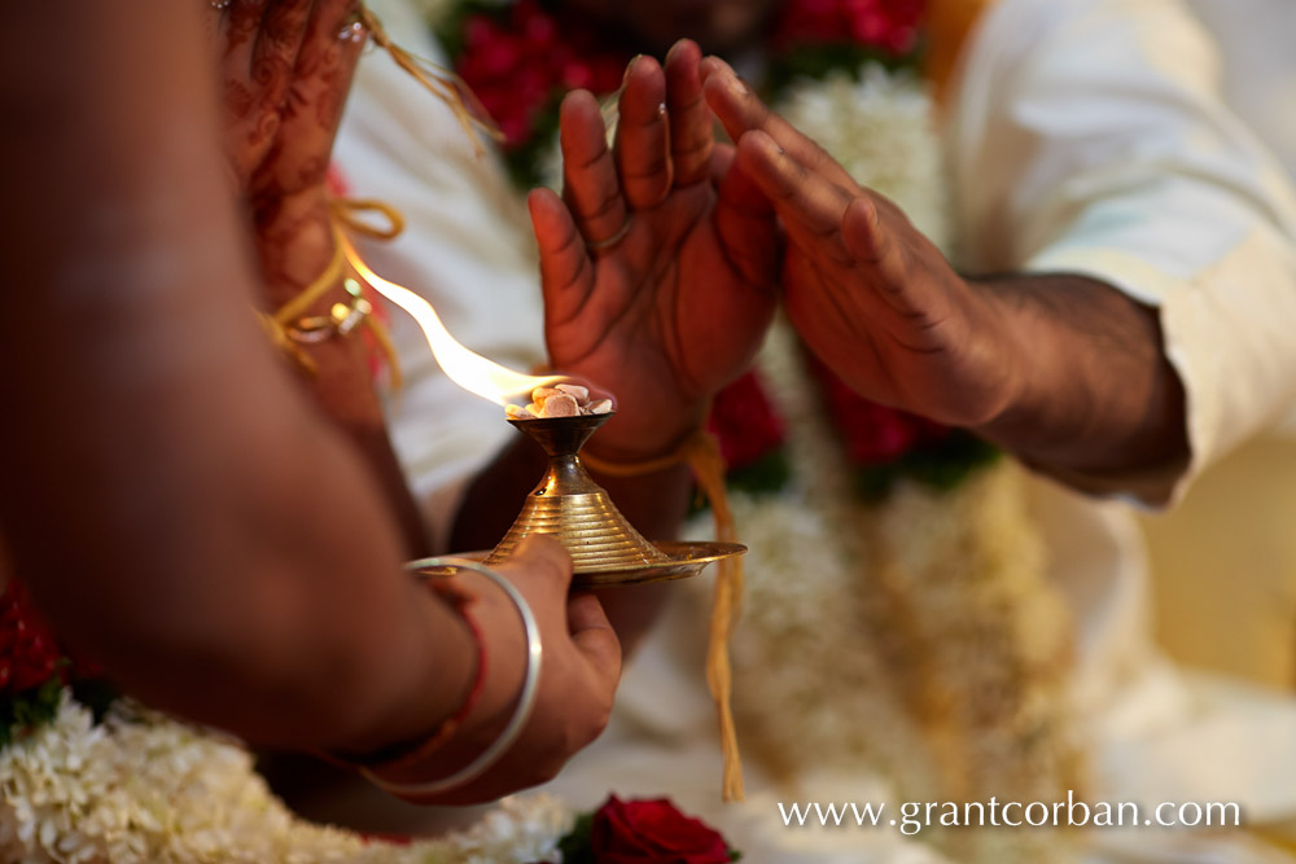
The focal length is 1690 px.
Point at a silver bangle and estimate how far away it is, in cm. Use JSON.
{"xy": [522, 696], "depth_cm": 52.6}
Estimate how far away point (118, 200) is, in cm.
46.7
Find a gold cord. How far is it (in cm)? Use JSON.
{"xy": [726, 579], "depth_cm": 73.2}
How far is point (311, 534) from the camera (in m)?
0.48
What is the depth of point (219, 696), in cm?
47.8
